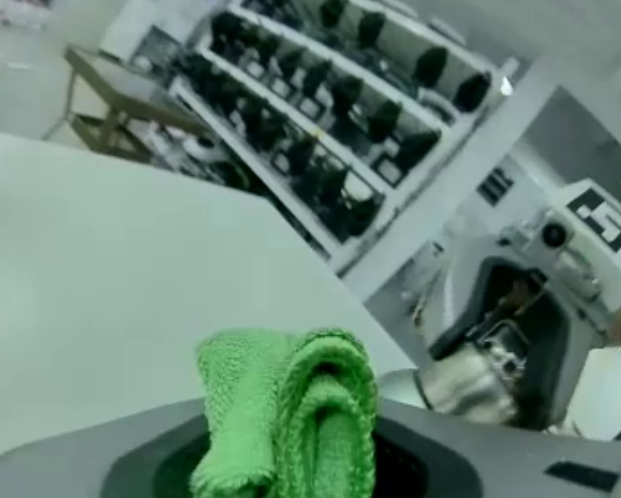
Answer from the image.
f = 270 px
* **the bottle @ (471, 380) depth:** 11 centimetres
* **pixel (384, 232) depth:** 184 centimetres
* **pixel (52, 241) depth:** 14 centimetres
* **pixel (431, 27) depth:** 137 centimetres
